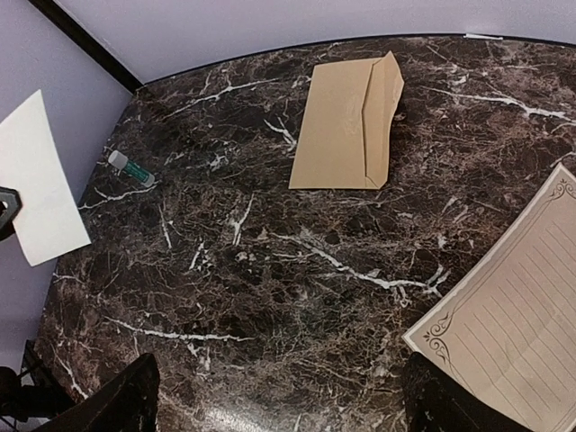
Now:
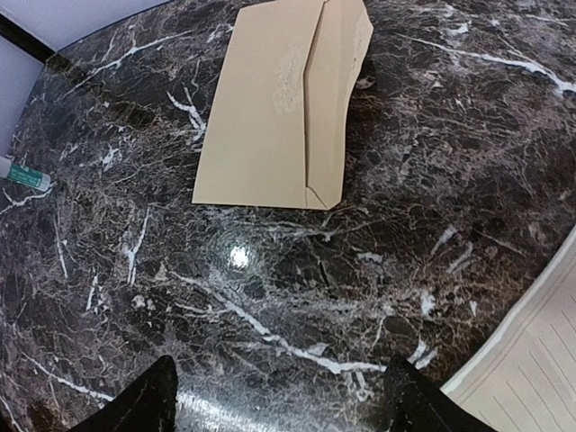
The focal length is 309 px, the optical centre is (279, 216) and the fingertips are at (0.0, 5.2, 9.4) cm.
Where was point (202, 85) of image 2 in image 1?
[292, 116]
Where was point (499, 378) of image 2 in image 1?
[493, 285]
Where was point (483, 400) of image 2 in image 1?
[482, 299]
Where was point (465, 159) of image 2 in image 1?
[461, 159]
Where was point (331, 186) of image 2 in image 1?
[381, 175]
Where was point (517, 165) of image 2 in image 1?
[495, 160]
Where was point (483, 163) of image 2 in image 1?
[473, 160]
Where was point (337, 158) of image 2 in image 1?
[384, 159]
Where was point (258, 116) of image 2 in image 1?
[334, 136]
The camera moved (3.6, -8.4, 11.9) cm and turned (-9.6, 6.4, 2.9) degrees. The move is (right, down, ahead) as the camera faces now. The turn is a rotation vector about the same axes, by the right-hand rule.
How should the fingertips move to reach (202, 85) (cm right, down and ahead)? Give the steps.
In image 1: (292, 116)
Lens distortion: too large to triangulate
Depth by eye ≈ 27.1 cm
Right of the camera ≈ -7.3 cm
Down from the camera ≈ -12.6 cm
From the fingertips = (right, down, depth) - fingertips = (-7.3, -12.6, 27.1) - (0.0, 5.2, 9.4) = (-7.3, -17.8, 17.7) cm
Between the fingers? no
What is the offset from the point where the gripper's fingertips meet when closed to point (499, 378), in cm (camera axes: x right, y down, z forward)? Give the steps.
In image 1: (493, 285)
Lens distortion: too large to triangulate
Depth by eye ≈ 13.4 cm
Right of the camera ≈ 13.1 cm
Down from the camera ≈ 9.6 cm
From the fingertips = (right, down, depth) - fingertips = (13.1, 9.6, 13.4) - (0.0, 5.2, 9.4) = (13.1, 4.4, 4.0) cm
Between the fingers? no
